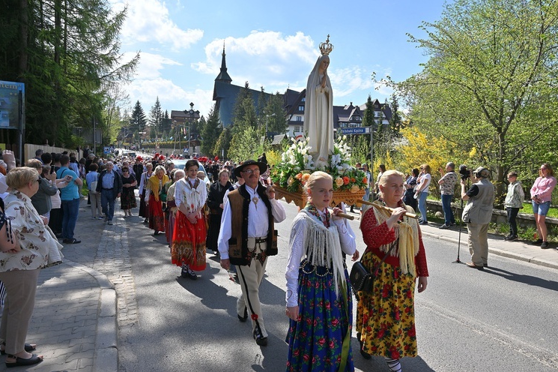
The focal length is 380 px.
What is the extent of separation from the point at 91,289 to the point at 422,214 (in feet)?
36.5

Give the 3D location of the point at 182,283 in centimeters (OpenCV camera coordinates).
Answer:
(-172, 172, 669)

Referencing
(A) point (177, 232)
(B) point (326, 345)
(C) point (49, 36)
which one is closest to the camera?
(B) point (326, 345)

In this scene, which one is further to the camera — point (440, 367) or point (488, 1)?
point (488, 1)

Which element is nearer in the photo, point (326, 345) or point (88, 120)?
point (326, 345)

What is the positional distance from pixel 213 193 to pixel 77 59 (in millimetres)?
17151

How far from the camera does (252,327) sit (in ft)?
15.0

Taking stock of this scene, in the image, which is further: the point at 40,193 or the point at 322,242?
the point at 40,193

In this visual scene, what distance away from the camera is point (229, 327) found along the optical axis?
4.84 meters

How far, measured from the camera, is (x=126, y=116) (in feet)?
197

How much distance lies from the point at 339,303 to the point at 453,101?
12144 millimetres

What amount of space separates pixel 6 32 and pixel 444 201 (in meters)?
19.3

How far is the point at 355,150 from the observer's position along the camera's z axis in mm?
22205

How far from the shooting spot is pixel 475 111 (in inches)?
506

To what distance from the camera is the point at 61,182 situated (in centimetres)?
765

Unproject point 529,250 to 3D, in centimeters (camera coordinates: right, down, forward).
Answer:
(614, 159, 924)

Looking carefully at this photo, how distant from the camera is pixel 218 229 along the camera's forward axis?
7.96m

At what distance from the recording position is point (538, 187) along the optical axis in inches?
386

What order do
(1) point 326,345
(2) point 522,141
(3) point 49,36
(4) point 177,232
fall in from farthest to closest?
(3) point 49,36 → (2) point 522,141 → (4) point 177,232 → (1) point 326,345

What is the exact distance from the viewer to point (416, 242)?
11.9 feet

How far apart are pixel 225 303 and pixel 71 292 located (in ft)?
7.63

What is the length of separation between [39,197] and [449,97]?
41.6 ft

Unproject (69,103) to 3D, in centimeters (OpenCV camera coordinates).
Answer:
(-1147, -449, 2058)
